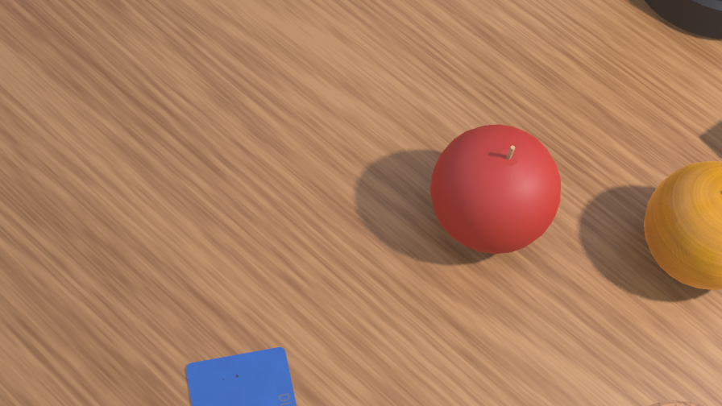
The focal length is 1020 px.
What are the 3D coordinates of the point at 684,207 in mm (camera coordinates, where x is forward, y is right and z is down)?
(559, 177, 2)

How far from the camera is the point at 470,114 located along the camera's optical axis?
648 millimetres

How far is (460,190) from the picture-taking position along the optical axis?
1.815 feet

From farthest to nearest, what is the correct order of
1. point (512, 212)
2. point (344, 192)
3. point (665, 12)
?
point (665, 12)
point (344, 192)
point (512, 212)

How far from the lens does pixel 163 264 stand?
57.6 cm

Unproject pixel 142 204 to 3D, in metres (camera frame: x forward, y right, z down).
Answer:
(0.593, -0.127, 0.001)

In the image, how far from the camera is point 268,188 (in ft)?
1.991

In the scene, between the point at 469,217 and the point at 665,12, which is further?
the point at 665,12

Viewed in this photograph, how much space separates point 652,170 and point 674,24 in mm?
119

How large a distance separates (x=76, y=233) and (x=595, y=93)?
1.106 feet

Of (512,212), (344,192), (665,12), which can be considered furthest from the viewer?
(665,12)

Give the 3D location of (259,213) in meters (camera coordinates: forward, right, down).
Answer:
(0.598, -0.060, 0.006)

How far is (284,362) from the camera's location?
553 mm

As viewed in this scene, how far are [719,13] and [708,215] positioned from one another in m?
0.186

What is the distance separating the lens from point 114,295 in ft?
1.849

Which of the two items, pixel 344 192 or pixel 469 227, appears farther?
pixel 344 192

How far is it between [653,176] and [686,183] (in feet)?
0.240

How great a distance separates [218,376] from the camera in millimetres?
546

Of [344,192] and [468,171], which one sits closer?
[468,171]

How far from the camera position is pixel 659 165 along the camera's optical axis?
64.3 cm

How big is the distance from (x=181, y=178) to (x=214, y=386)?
0.428 ft

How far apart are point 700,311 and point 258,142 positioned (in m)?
0.280

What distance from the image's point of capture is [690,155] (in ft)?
2.129
